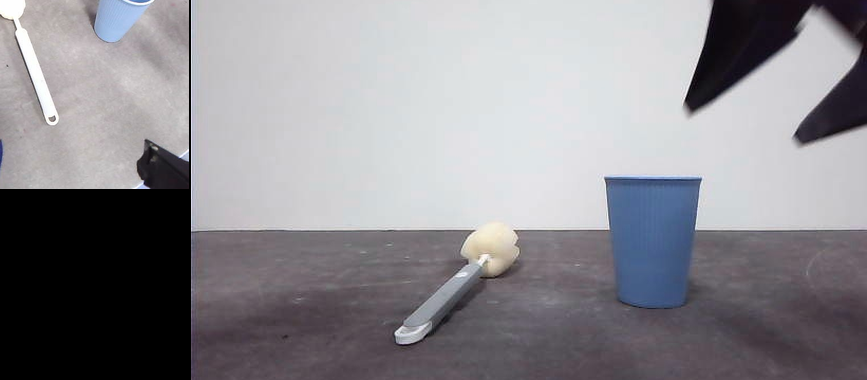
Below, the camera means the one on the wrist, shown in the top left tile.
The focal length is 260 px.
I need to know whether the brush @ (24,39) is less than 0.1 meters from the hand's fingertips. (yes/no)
No
